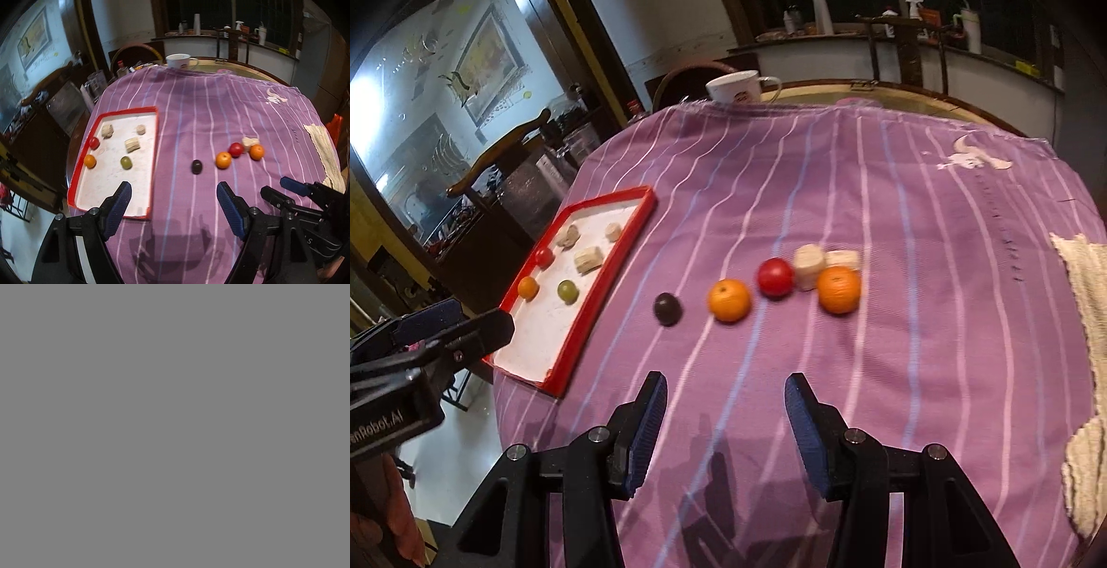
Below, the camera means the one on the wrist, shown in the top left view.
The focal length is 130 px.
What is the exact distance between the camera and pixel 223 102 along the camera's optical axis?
0.41m

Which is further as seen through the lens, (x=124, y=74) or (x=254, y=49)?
(x=254, y=49)

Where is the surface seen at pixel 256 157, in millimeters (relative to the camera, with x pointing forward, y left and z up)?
(261, -184, -23)

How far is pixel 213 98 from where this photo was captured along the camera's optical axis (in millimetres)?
430

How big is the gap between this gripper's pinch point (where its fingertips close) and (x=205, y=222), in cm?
14.0

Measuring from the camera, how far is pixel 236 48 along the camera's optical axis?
3.479ft

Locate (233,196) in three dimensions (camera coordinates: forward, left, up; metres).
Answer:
(0.089, -0.044, -0.037)

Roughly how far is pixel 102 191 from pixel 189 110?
0.32m

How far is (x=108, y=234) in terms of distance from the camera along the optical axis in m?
0.06

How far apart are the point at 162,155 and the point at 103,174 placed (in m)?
0.15

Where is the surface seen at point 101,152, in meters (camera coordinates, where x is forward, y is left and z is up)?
(0.328, 0.198, -0.013)

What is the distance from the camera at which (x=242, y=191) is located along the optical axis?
235mm

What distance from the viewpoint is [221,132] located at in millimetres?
329

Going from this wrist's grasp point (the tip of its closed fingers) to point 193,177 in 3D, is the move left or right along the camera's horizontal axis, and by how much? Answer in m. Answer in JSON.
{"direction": "right", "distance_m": 0.040}

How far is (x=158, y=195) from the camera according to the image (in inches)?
9.79

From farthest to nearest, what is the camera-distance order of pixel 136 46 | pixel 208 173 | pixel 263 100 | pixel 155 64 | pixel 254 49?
pixel 136 46
pixel 254 49
pixel 155 64
pixel 263 100
pixel 208 173

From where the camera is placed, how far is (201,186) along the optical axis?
0.25 meters

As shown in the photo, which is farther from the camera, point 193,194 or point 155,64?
point 155,64

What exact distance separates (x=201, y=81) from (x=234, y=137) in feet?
1.04

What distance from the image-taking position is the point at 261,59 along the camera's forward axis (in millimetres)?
1121

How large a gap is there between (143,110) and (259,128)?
1.135 ft

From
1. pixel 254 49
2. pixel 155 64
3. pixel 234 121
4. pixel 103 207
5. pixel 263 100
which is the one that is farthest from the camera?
pixel 254 49

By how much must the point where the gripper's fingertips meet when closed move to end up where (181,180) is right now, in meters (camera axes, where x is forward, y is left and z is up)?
(0.133, -0.014, -0.033)

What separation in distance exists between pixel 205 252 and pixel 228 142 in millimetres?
249

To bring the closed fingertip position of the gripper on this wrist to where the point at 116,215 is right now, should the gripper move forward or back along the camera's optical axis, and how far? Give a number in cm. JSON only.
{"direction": "back", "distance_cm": 5.1}

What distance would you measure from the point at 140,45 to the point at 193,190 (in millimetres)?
1760

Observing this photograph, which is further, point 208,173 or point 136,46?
point 136,46
